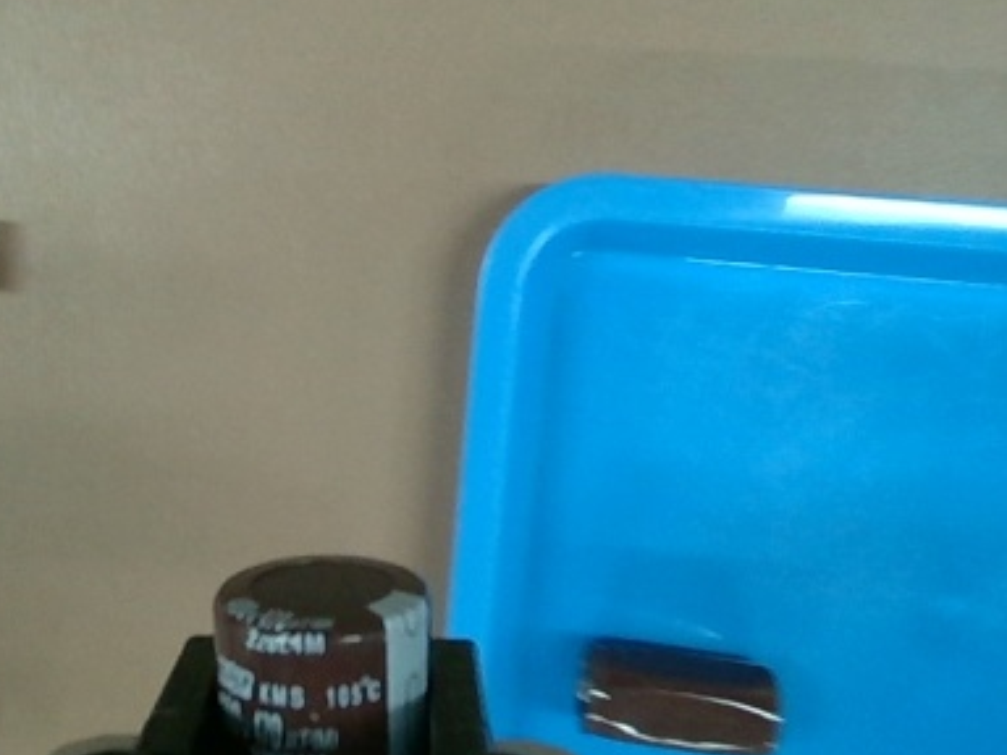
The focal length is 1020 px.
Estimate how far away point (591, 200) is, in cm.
30.6
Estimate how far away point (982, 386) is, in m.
0.329
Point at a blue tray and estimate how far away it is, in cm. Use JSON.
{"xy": [869, 446], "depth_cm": 33.5}
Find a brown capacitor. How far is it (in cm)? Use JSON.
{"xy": [659, 696], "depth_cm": 32.5}
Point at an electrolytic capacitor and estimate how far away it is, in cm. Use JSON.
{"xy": [321, 638], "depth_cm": 12.8}
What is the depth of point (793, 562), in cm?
34.2
